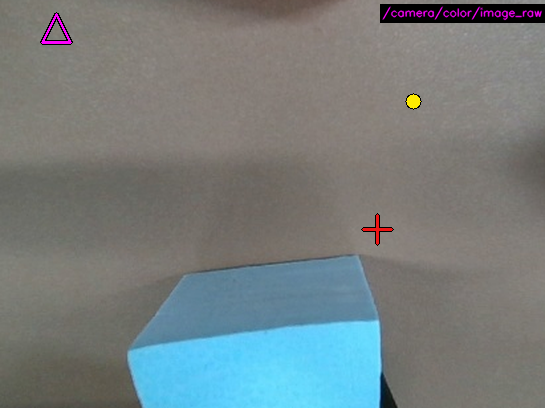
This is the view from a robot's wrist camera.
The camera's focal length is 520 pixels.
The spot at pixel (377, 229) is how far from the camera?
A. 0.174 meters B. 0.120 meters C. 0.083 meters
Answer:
A. 0.174 meters
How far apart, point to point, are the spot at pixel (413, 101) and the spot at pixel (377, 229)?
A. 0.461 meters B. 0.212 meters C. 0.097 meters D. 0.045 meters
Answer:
D. 0.045 meters
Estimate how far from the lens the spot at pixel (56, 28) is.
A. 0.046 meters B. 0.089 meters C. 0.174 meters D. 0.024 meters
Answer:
C. 0.174 meters
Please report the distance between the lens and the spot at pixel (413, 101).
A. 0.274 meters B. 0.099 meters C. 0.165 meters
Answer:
C. 0.165 meters
